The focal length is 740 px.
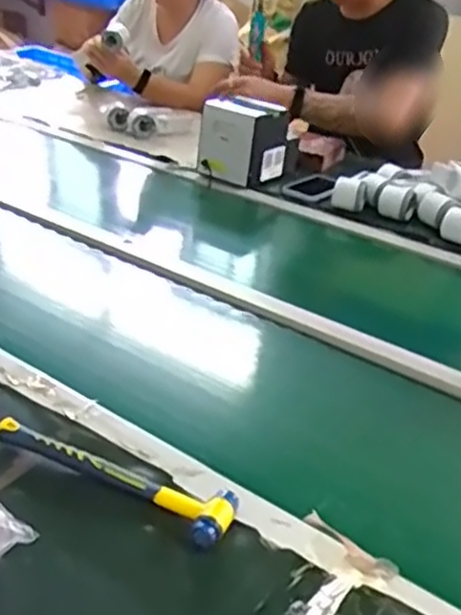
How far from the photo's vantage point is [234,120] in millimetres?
1366

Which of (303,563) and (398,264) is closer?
(303,563)

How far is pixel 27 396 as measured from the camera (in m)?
0.795

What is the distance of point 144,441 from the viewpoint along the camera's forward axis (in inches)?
29.92

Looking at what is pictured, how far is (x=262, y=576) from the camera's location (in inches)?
24.72

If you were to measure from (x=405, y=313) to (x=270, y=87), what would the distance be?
3.089ft

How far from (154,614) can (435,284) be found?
1763 millimetres

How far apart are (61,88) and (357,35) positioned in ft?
2.656

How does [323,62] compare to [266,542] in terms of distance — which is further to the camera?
[323,62]

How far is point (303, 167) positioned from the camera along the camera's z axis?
5.199 feet

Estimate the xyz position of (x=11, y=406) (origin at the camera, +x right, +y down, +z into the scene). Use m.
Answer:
(-0.230, 0.103, 0.773)

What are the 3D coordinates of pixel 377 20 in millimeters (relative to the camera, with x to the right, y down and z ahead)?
(347, -678, 1715)

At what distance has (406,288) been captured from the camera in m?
2.147

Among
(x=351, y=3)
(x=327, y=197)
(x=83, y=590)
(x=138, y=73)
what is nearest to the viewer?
(x=83, y=590)

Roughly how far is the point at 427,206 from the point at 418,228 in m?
0.042

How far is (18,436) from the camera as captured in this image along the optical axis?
2.357 feet

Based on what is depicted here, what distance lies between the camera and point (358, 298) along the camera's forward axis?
84.65 inches

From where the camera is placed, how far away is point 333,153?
1.597 m

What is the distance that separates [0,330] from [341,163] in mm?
891

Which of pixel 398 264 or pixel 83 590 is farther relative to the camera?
pixel 398 264

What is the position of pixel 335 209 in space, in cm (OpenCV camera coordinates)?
(19.5, -18.3, 137.4)

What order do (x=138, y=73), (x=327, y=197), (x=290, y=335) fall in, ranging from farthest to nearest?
1. (x=138, y=73)
2. (x=327, y=197)
3. (x=290, y=335)

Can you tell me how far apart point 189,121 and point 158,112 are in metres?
0.078
